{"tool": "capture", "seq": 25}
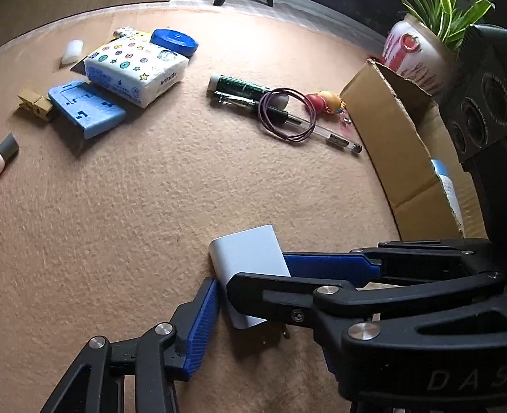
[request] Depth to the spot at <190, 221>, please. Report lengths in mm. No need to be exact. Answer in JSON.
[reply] {"estimate_mm": 133}
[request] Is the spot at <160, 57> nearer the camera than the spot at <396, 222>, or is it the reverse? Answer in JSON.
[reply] {"estimate": "spot at <160, 57>"}
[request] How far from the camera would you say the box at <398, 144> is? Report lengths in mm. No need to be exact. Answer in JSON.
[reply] {"estimate_mm": 180}
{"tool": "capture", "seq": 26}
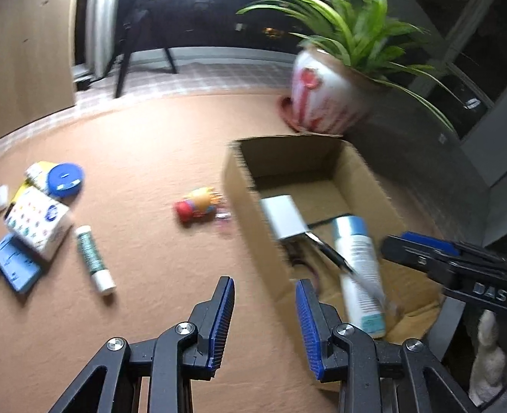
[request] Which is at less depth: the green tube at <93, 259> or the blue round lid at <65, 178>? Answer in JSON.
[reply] {"estimate": "green tube"}
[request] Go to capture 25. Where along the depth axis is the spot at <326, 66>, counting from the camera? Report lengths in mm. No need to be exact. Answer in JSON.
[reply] {"estimate_mm": 281}
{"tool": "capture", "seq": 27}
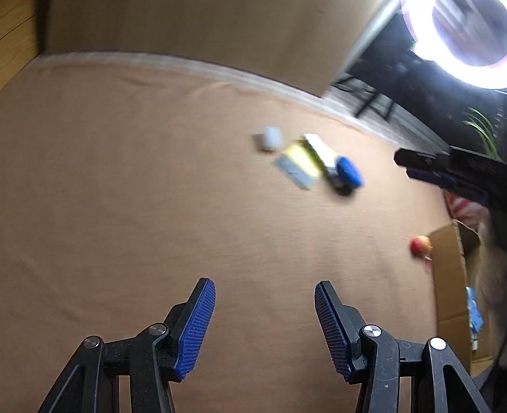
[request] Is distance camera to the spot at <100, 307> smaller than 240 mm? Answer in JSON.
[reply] {"estimate": true}
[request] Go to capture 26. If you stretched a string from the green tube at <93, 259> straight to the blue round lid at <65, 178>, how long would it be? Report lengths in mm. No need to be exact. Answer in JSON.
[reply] {"estimate_mm": 108}
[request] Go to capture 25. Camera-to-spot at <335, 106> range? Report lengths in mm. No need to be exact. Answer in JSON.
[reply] {"estimate_mm": 214}
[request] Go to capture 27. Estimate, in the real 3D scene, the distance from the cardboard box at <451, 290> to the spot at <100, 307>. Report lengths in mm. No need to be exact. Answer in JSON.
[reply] {"estimate_mm": 426}
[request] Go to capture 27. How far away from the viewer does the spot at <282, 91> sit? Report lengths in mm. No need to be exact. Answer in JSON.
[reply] {"estimate_mm": 353}
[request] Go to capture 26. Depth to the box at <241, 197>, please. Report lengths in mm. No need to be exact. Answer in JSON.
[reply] {"estimate_mm": 224}
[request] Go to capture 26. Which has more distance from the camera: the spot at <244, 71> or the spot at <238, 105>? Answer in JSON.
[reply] {"estimate": "spot at <244, 71>"}
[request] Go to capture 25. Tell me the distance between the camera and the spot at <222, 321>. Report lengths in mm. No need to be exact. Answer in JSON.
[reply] {"estimate_mm": 116}
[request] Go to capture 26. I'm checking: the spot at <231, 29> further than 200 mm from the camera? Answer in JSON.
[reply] {"estimate": true}
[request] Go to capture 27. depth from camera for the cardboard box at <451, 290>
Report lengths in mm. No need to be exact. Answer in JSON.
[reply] {"estimate_mm": 239}
